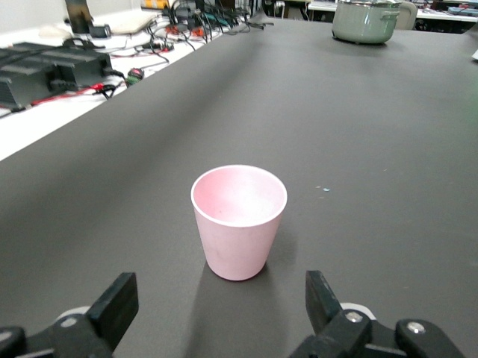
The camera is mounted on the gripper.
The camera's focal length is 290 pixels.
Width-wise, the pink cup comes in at 0.07 m.
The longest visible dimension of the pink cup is 0.10 m.
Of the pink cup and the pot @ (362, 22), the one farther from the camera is the pot.
